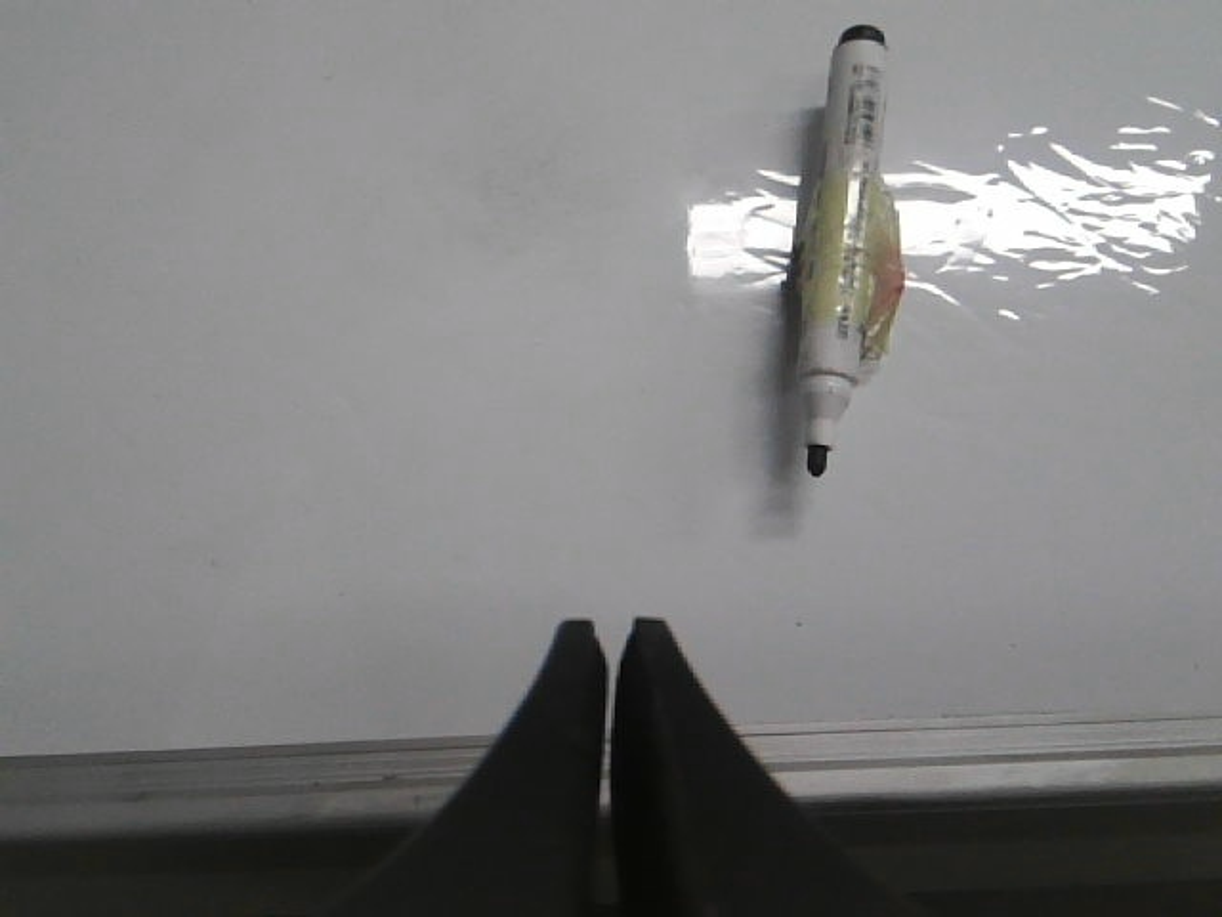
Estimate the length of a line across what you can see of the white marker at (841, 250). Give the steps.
Real span ≈ 2.8 cm
Opposite edges: (793, 255), (899, 245)
Span in pixels = √((899 - 793)² + (255 - 245)²) = 106 px
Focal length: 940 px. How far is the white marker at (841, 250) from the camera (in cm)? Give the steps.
Depth = focal length · real span / span in pixels = 940 · 2.8 / 106 = 24.8 cm
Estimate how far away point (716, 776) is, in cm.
7.9
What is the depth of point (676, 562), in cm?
24.6
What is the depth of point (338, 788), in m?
0.225
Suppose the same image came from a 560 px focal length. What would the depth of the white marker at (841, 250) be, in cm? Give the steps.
Depth = focal length · real span / span in pixels = 560 · 2.8 / 106 = 14.8 cm
